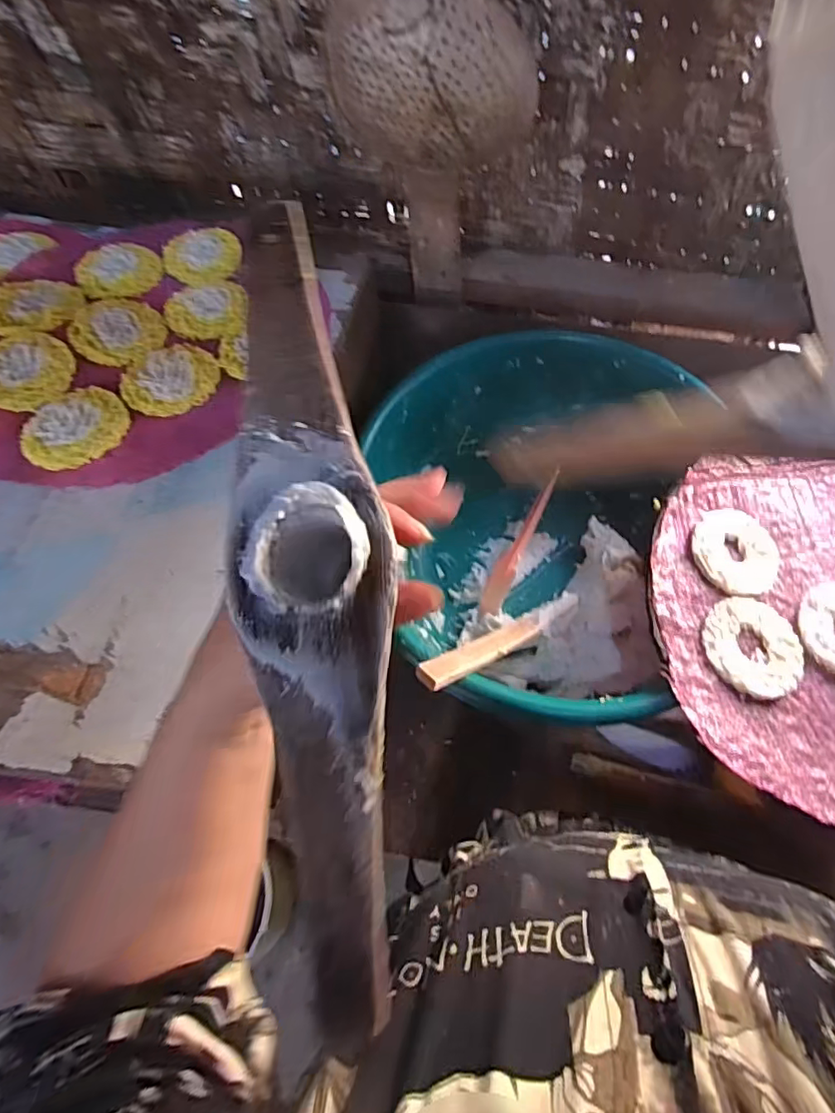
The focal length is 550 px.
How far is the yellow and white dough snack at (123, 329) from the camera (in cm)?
52.4
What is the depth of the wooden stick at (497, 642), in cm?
51.9
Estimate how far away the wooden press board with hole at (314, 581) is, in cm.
20.8
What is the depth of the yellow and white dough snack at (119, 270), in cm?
56.7
